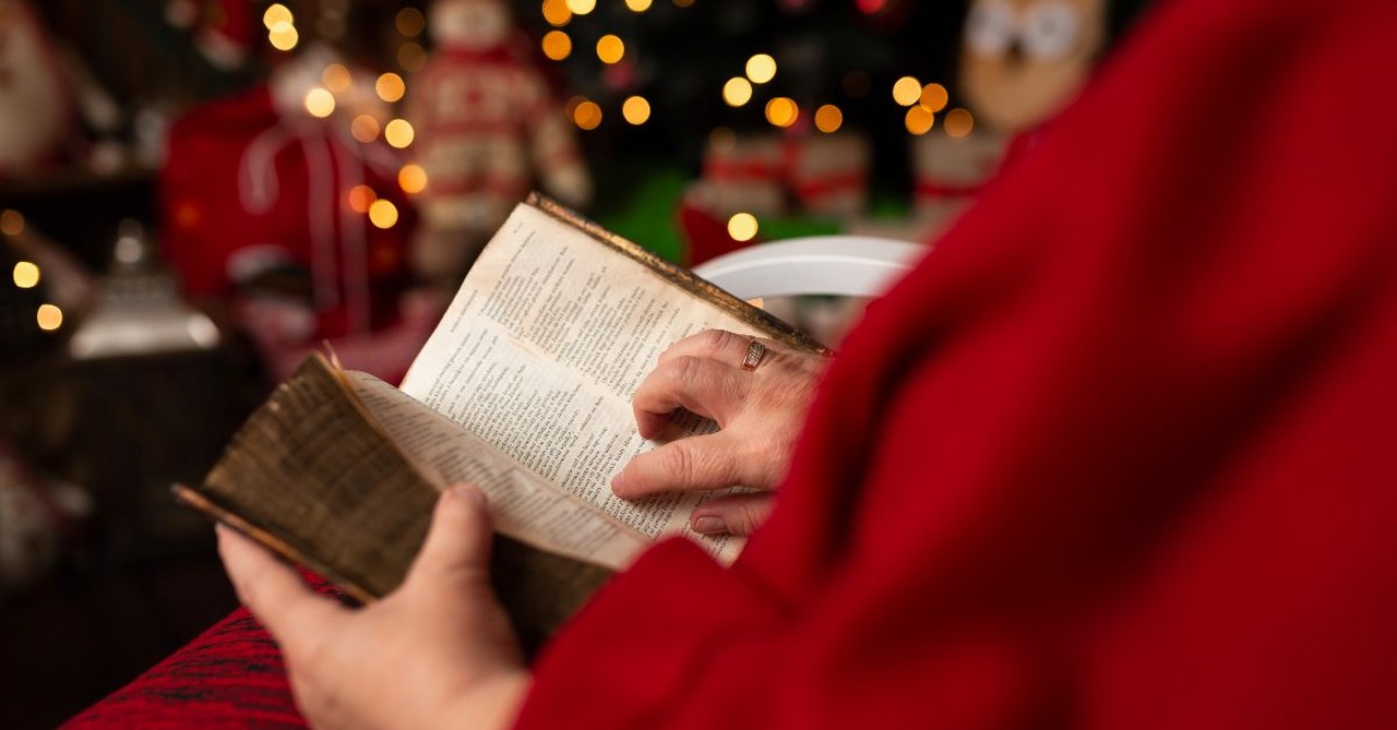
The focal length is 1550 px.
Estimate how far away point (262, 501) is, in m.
0.55
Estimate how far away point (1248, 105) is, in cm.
42.9
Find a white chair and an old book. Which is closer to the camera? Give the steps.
White chair: pixel (813, 266), depth ≈ 80.2 cm
Old book: pixel (489, 426), depth ≈ 66.6 cm
Comparison: 66.6 < 80.2
Closer to the camera: old book
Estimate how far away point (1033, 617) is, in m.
0.45
